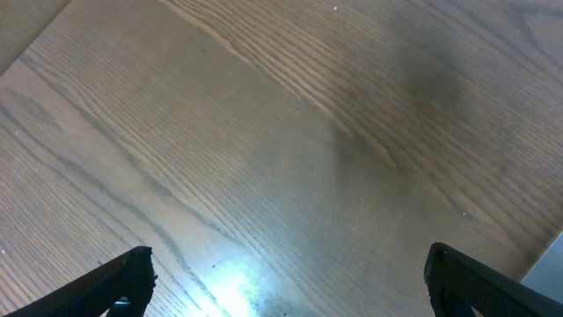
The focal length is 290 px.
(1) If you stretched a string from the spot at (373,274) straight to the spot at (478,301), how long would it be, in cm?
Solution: 26.8 centimeters
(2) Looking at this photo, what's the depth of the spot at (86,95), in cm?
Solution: 39.2 centimeters
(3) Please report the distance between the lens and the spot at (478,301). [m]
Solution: 0.070 meters
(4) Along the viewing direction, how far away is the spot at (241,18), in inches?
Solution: 15.3 inches
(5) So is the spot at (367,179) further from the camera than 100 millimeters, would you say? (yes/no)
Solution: yes
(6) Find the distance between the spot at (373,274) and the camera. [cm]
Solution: 31.6 centimeters
